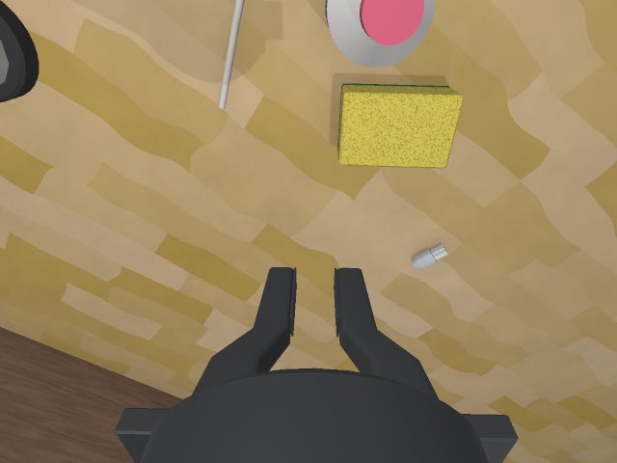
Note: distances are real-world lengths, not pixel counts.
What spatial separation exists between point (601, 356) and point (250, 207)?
54.9 centimetres

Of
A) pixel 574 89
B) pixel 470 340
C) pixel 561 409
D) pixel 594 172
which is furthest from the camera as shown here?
pixel 561 409

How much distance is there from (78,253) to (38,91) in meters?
0.192

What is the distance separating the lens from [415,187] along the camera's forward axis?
14.58 inches

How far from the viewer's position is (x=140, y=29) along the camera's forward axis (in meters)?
0.296

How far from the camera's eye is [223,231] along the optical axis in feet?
1.340

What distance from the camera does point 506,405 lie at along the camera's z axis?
589mm

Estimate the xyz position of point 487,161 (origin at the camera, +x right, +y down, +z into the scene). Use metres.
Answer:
(0.180, -0.070, 0.352)

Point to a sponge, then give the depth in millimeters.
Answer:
[397,124], 296 millimeters

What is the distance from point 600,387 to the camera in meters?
0.554

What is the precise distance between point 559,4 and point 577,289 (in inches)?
13.15

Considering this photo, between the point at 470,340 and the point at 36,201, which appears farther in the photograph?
the point at 470,340

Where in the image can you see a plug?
[429, 257]

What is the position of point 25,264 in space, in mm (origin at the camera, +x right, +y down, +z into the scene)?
(-359, 42, 444)

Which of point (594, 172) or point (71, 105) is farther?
point (594, 172)

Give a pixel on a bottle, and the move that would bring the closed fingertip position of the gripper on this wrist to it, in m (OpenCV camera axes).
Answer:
[380,27], offset (0.033, -0.120, 0.039)

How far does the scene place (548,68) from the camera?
0.997 ft

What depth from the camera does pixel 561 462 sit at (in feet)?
2.273

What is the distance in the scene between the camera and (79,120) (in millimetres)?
340

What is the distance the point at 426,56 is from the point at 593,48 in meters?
0.138
